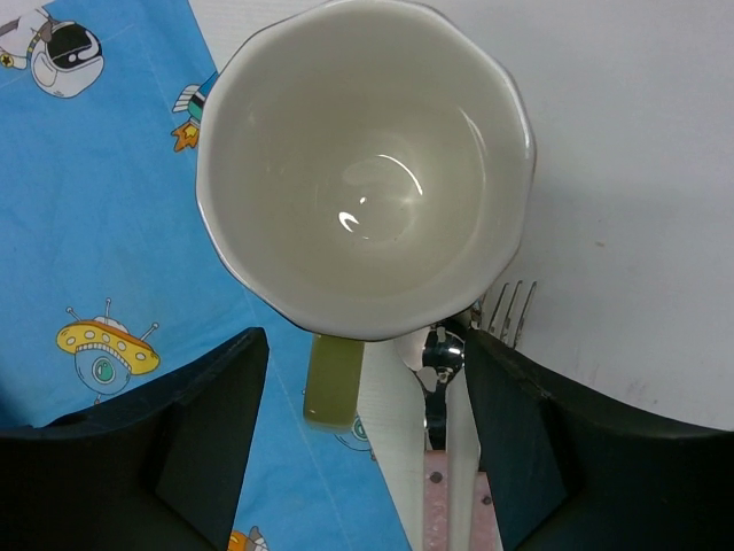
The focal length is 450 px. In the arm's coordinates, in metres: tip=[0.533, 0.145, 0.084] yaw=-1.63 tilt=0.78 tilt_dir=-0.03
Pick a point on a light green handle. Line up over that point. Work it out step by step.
Light green handle: at (335, 367)
Where the gripper would land: (363, 337)
Gap right in the picture ≈ -0.007 m
Gap up in the picture ≈ -0.004 m
Picture right, in the arm's axes = (cos(yaw), sin(yaw)) = (cos(-1.63), sin(-1.63)) = (-0.059, -0.998)
Picture up, in the arm's axes = (-sin(yaw), cos(yaw)) = (0.998, -0.059)
Move = gap right × picture right + gap up × picture up = -0.007 × (-0.059, -0.998) + (-0.004) × (0.998, -0.059) = (-0.004, 0.007) m
Target = tip + move = (0.533, 0.145) + (-0.004, 0.007) = (0.529, 0.152) m
Length of the move = √((-0.004)² + 0.007²) = 0.008 m
Lined up before moving (within 0.02 m)? 0.008 < 0.02, so yes
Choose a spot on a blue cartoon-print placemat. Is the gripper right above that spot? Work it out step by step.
Blue cartoon-print placemat: at (118, 293)
Where the gripper would land: (363, 337)
Gap right in the picture ≈ -0.128 m
Gap up in the picture ≈ 0.006 m
Picture right, in the arm's axes = (cos(yaw), sin(yaw)) = (cos(-1.63), sin(-1.63)) = (-0.059, -0.998)
Picture up, in the arm's axes = (-sin(yaw), cos(yaw)) = (0.998, -0.059)
Move = gap right × picture right + gap up × picture up = -0.128 × (-0.059, -0.998) + 0.006 × (0.998, -0.059) = (0.014, 0.127) m
Target = tip + move = (0.533, 0.145) + (0.014, 0.127) = (0.547, 0.272) m
Length of the move = √(0.014² + 0.127²) = 0.128 m
Lined up (within 0.02 m)? 0.128 ≥ 0.02, so no
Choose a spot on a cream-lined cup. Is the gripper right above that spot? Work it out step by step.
Cream-lined cup: at (310, 217)
Where the gripper would land: (363, 337)
Gap right in the picture ≈ -0.012 m
Gap up in the picture ≈ 0.038 m
Picture right, in the arm's axes = (cos(yaw), sin(yaw)) = (cos(-1.63), sin(-1.63)) = (-0.059, -0.998)
Picture up, in the arm's axes = (-sin(yaw), cos(yaw)) = (0.998, -0.059)
Move = gap right × picture right + gap up × picture up = -0.012 × (-0.059, -0.998) + 0.038 × (0.998, -0.059) = (0.039, 0.010) m
Target = tip + move = (0.533, 0.145) + (0.039, 0.010) = (0.572, 0.155) m
Length of the move = √(0.039² + 0.010²) = 0.040 m
Lined up (within 0.02 m)? 0.040 ≥ 0.02, so no
